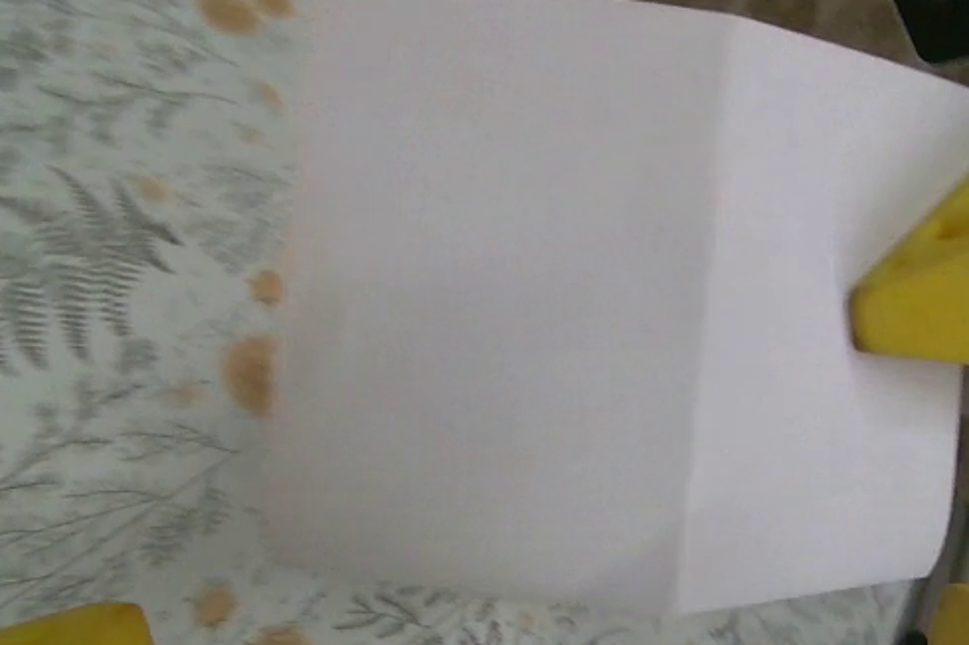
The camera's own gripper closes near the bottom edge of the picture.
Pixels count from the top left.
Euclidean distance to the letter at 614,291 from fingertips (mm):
76
